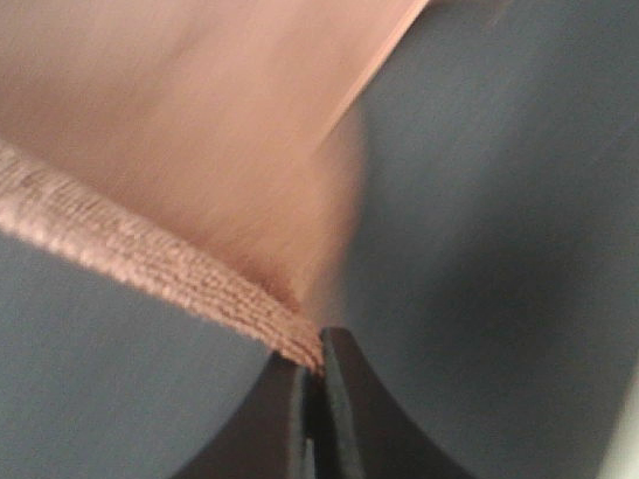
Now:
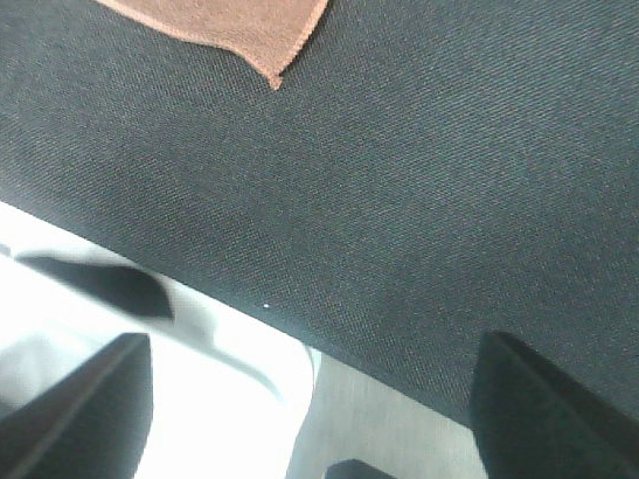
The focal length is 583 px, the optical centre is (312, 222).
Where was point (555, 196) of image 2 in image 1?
out of view
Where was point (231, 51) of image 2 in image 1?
out of view
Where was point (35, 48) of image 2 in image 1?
out of view
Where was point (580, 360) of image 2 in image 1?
out of view
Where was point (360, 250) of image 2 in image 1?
out of view
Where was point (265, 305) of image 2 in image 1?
out of view
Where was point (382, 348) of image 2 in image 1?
out of view
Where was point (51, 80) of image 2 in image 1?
out of view
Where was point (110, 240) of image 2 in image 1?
out of view
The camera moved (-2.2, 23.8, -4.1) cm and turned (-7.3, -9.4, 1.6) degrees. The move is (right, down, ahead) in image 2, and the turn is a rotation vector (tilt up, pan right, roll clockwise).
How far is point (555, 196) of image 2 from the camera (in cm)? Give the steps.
Same point in image 1: out of view, so can't triangulate
Estimated depth ≈ 28.8 cm
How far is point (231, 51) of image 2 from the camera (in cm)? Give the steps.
Same point in image 1: out of view, so can't triangulate
Estimated depth ≈ 30.0 cm
